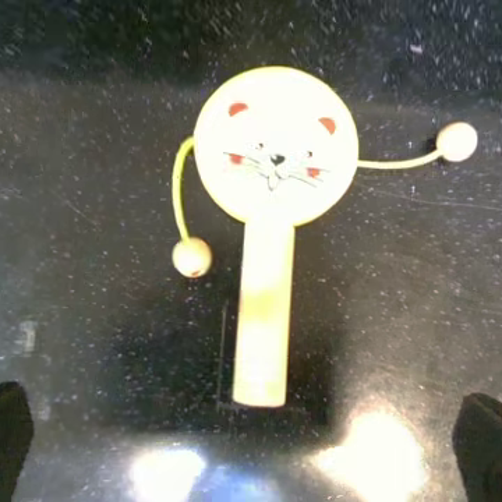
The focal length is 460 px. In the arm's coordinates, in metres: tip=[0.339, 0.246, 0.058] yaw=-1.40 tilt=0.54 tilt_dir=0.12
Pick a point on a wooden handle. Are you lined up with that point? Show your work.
Wooden handle: at (268, 246)
Spot straight below the gripper: (241, 367)
Offset right in the picture ≈ 0.007 m
Offset up in the picture ≈ 0.035 m
Picture right, in the arm's axes = (cos(yaw), sin(yaw)) = (cos(-1.40), sin(-1.40)) = (0.170, -0.985)
Picture up, in the arm's axes = (-sin(yaw), cos(yaw)) = (0.985, 0.170)
Move = offset right · picture right + offset up · picture up = 0.007 · (0.170, -0.985) + 0.035 · (0.985, 0.170) = (0.036, -0.001) m
Goal = tip + move = (0.339, 0.246) + (0.036, -0.001) = (0.375, 0.245) m
Length of the move = √(0.036² + (-0.001)²) = 0.036 m
Lined up (within 0.02 m)? 0.036 ≥ 0.02, so no
